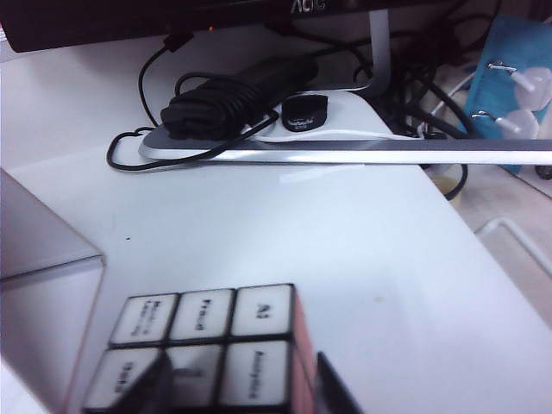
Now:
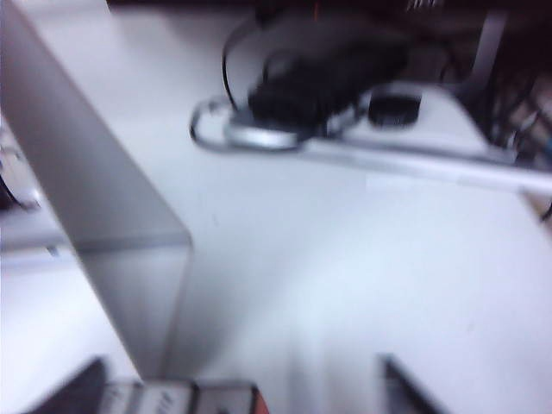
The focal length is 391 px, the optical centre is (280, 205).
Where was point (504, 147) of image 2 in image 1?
[413, 135]
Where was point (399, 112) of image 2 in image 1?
[309, 114]
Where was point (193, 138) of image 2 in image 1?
[111, 164]
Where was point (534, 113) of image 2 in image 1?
[438, 100]
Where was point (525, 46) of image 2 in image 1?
[426, 42]
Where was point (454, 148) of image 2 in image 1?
[359, 138]
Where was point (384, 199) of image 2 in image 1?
[295, 193]
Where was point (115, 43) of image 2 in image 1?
[30, 85]
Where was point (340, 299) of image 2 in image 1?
hidden
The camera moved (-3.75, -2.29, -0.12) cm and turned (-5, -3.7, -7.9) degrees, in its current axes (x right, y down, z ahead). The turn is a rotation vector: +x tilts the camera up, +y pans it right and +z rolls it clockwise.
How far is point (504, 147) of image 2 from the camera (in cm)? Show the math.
Same point in image 1: (413, 135)
Lens distortion: small
Corrected for the turn = (413, 135) rotated by (5, 3.7, 7.9) degrees = (456, 119)
Parallax in x = 456 - 504 = -48 px
Pixels from centre = 456 - 280 = 176 px
Depth = (focal length * move right - pixels from centre * move ahead) / parallax = (391 * (-3.75) - 176 * (-0.12)) / (-48) = (-1466.25 - (-21.12)) / (-48) = -1445.13 / (-48) = 30.1 cm
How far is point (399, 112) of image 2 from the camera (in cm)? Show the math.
Same point in image 1: (309, 114)
Lens distortion: small
Corrected for the turn = (309, 114) rotated by (5, 3.7, 7.9) degrees = (351, 83)
Parallax in x = 351 - 399 = -48 px
Pixels from centre = 351 - 280 = 71 px
Depth = (focal length * move right - pixels from centre * move ahead) / parallax = (391 * (-3.75) - 71 * (-0.12)) / (-48) = (-1466.25 - (-8.52)) / (-48) = -1457.73 / (-48) = 30.4 cm
